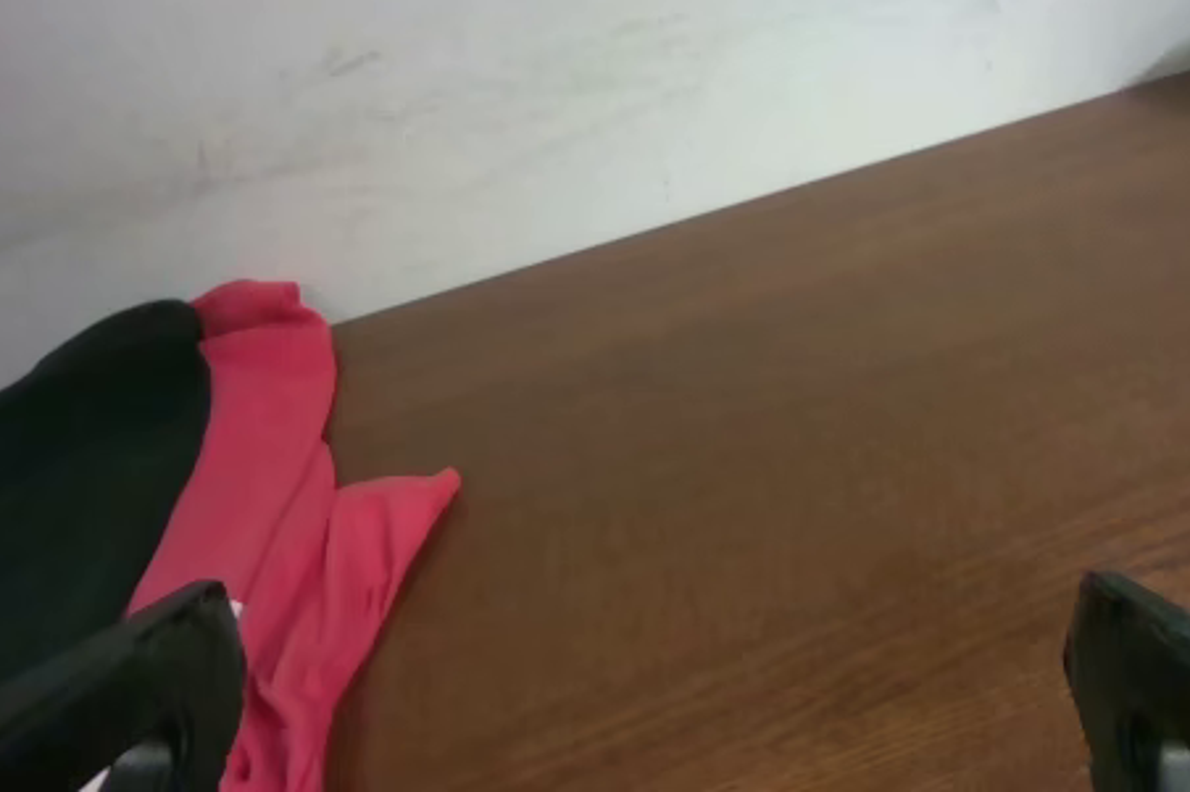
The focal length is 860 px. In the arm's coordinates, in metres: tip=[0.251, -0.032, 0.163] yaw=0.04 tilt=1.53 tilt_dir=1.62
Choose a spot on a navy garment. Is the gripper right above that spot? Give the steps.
Navy garment: at (1, 564)
Spot straight below the gripper: below the picture
Gap right in the picture ≈ -0.345 m
Gap up in the picture ≈ 0.222 m
Picture right, in the arm's axes = (cos(yaw), sin(yaw)) = (cos(0.04), sin(0.04)) = (0.999, 0.040)
Picture up, in the arm's axes = (-sin(yaw), cos(yaw)) = (-0.040, 0.999)
Move = gap right × picture right + gap up × picture up = -0.345 × (0.999, 0.040) + 0.222 × (-0.040, 0.999) = (-0.354, 0.208) m
Goal = tip + move = (0.251, -0.032) + (-0.354, 0.208) = (-0.103, 0.176) m
Distance to move = √((-0.354)² + 0.208²) = 0.411 m
Lined up (within 0.02 m)? 0.411 ≥ 0.02, so no
